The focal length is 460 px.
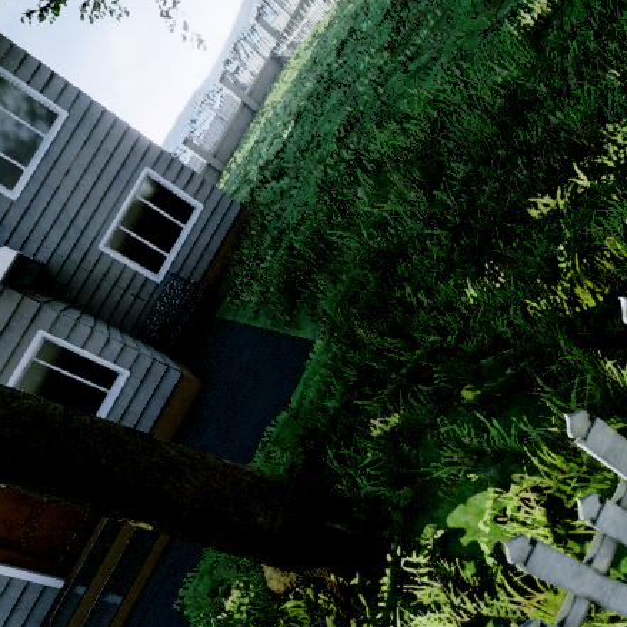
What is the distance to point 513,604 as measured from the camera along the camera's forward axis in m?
1.89

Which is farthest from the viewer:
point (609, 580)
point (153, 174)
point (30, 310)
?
point (153, 174)

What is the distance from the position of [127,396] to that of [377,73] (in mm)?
6754

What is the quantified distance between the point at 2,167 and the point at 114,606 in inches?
317

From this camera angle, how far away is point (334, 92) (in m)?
10.8

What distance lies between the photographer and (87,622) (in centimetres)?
591

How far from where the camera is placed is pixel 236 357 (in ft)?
23.1

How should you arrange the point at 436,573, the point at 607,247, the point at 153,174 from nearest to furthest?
the point at 436,573 → the point at 607,247 → the point at 153,174

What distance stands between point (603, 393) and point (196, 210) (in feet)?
31.0

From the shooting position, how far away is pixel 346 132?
26.8ft

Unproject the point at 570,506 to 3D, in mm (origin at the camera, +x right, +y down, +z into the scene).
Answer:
(1245, 939, 2146)

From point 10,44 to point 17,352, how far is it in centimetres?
611

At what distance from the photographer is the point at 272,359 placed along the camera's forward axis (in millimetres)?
5836

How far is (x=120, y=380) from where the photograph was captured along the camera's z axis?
7059 mm

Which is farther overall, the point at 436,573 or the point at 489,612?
the point at 436,573

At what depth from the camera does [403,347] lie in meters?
3.69

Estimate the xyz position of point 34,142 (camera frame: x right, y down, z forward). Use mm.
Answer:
(-5367, -3249, 9112)

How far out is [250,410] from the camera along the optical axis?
218 inches

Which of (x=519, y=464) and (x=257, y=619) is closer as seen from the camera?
(x=519, y=464)

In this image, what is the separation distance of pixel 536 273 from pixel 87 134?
30.5ft

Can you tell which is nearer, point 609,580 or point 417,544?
point 609,580

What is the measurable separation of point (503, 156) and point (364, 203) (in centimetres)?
190

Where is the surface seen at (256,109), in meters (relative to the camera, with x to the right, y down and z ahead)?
(-2.71, -9.48, 22.60)
